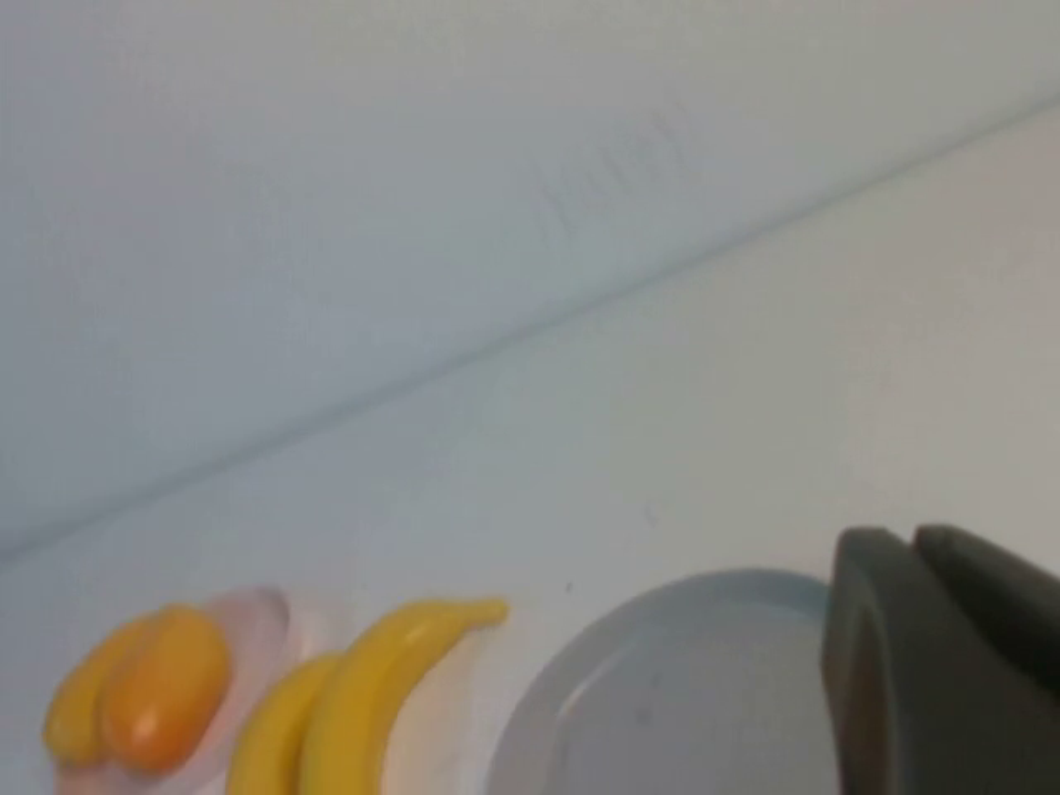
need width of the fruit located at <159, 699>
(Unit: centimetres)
6.3
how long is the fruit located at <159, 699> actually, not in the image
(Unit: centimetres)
10.8
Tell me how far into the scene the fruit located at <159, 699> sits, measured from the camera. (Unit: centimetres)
59.0
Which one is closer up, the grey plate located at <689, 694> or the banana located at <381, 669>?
grey plate
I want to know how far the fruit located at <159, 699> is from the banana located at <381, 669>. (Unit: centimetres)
14.8
